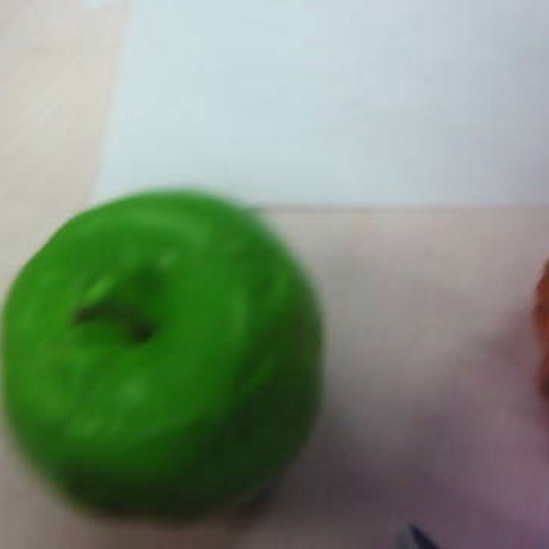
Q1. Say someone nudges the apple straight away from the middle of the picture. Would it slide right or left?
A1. left

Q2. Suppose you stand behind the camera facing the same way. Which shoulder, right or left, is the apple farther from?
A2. right

